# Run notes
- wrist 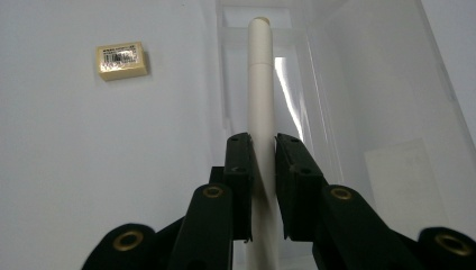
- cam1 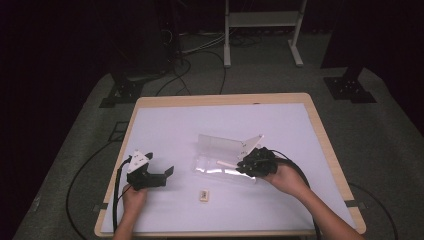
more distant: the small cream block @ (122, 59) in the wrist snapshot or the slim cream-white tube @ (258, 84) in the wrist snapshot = The small cream block
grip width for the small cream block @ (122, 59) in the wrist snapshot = 3 cm
